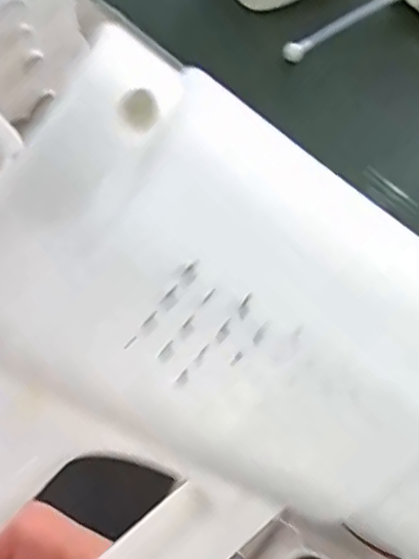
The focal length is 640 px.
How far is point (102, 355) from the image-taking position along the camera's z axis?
0.110 metres

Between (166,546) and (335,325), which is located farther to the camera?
(166,546)

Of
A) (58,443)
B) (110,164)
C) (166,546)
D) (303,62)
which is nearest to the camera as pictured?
(110,164)

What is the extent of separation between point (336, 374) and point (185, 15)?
24.95 inches

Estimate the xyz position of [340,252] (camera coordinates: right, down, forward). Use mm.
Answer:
(23, -5, 117)

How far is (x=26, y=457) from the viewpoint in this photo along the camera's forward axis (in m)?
0.136

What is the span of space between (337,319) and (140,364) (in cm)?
3.6

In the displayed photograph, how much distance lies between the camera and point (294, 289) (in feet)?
0.374

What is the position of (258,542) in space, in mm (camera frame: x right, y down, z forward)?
(26, 143, 344)

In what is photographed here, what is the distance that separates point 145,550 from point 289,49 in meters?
0.457

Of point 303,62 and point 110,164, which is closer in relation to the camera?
point 110,164

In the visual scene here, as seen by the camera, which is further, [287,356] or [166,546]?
[166,546]

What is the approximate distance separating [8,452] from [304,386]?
0.065 meters

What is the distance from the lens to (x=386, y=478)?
13.4cm

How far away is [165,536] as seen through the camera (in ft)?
0.528

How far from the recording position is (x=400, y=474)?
0.134 meters

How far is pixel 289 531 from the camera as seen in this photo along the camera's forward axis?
0.343 meters

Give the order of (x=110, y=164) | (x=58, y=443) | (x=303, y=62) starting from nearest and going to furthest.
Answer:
1. (x=110, y=164)
2. (x=58, y=443)
3. (x=303, y=62)

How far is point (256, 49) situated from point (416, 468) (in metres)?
0.564

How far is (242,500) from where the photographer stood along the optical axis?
15.7cm

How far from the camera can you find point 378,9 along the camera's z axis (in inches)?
21.59

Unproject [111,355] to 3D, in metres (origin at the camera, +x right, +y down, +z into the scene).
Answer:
(-0.017, 0.013, 0.110)

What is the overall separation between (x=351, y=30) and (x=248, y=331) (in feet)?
1.632
